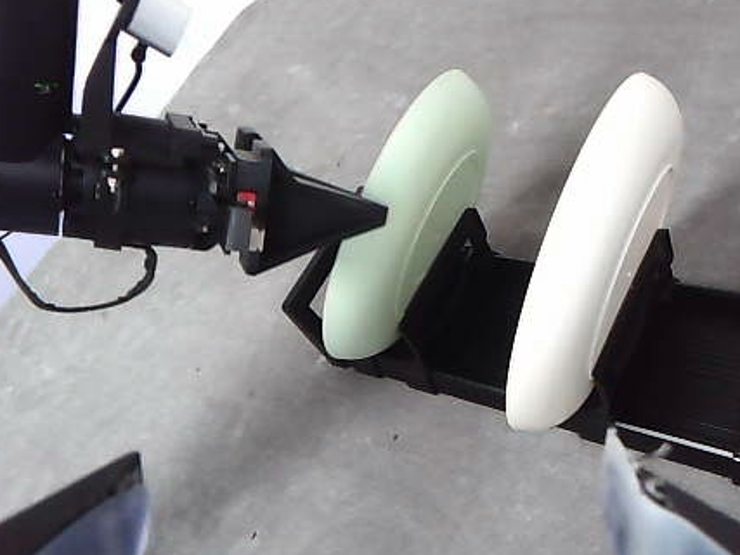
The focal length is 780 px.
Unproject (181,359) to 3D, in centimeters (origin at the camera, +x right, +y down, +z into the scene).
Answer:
(-16.8, 7.3, 69.4)

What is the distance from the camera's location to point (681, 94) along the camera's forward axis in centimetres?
62.0

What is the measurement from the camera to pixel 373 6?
3.051 ft

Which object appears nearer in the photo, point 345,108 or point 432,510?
point 432,510

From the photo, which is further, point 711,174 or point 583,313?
point 711,174

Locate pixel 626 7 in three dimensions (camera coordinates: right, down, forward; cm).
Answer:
(23.1, -24.2, 71.8)

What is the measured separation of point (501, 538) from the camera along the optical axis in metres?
0.459

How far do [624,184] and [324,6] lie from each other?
0.725m

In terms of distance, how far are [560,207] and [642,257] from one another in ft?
0.414

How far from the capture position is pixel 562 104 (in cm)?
67.8

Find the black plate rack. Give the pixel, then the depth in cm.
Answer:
(680, 378), 46.7 cm

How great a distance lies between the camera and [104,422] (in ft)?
2.257

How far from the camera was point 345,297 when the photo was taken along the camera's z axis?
437 millimetres

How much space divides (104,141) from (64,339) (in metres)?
0.489

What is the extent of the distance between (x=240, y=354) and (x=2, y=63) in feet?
1.229

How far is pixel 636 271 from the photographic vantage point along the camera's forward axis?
445 millimetres

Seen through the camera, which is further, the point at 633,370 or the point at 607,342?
the point at 633,370

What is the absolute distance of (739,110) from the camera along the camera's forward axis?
0.584 m

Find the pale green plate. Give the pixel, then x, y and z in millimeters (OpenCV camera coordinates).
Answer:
(411,214), at (23, -35, 436)
